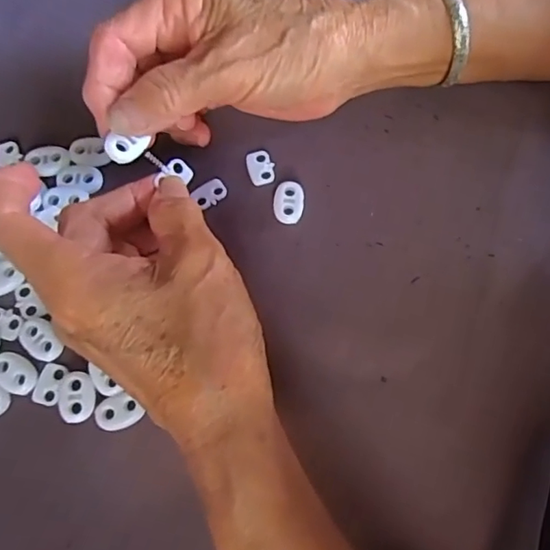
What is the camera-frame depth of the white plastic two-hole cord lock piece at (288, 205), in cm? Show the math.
Edges: (288, 181), (288, 225)
Real size parallel to the image plane: about 2.3 cm
Size in pixels = 225 - 181 = 44 px
Focal length: about 540 px
Depth = focal length * real size / size in pixels = 540 * 2.3 / 44 = 28.2 cm
